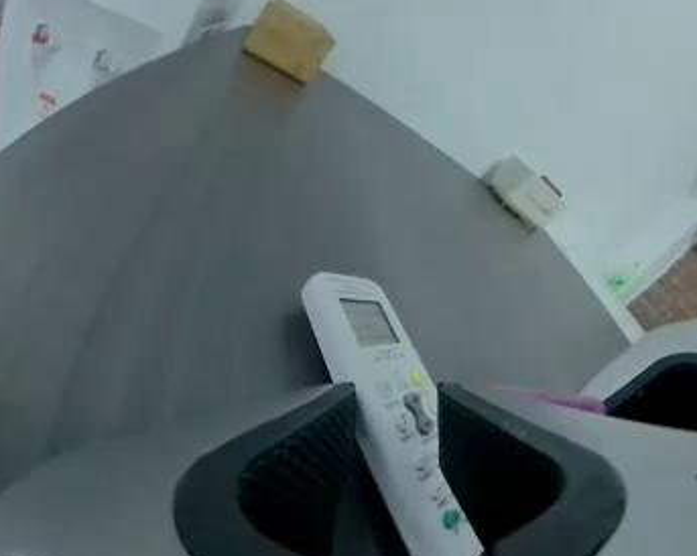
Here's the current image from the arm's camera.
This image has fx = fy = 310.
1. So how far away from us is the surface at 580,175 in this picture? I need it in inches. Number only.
33.1
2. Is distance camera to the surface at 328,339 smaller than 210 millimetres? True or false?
True
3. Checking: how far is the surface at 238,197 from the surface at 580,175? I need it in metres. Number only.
1.131
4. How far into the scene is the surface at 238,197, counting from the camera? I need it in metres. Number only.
0.172
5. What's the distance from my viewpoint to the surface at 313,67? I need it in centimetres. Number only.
40.3
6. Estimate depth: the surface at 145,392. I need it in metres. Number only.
0.087
